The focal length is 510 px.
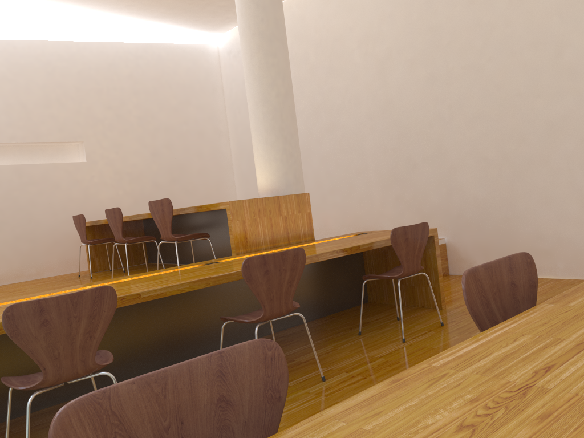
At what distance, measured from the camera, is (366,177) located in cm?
587

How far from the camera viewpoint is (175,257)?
19.1 feet

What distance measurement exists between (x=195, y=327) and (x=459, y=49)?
3.56m

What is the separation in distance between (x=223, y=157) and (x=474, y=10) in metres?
4.30

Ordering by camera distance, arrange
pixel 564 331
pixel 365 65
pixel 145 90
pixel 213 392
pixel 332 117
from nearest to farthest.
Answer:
pixel 213 392 → pixel 564 331 → pixel 365 65 → pixel 332 117 → pixel 145 90

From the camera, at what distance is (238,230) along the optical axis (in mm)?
3563

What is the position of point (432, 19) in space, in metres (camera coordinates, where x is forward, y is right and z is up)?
(4.99, 1.39, 1.97)

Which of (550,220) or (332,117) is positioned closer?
(550,220)

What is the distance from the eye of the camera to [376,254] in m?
4.18

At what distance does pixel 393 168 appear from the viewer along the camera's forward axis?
5.56m

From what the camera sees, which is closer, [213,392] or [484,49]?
[213,392]

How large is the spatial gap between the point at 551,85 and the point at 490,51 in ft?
2.13

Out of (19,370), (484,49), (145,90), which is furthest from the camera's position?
(145,90)

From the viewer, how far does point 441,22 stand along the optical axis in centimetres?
492

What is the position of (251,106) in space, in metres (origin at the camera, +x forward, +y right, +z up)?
(4.51, -0.36, 1.00)

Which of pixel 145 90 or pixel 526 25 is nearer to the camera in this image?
pixel 526 25

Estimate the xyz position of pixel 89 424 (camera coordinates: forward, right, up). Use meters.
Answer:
(0.68, -0.27, -0.27)

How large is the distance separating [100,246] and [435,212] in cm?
388

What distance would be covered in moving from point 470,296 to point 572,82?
360 centimetres

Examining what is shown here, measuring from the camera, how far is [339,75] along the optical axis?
6.01 metres

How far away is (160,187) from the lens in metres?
7.13

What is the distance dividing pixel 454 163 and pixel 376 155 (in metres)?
0.99

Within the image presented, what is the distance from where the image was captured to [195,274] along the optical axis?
2.70m
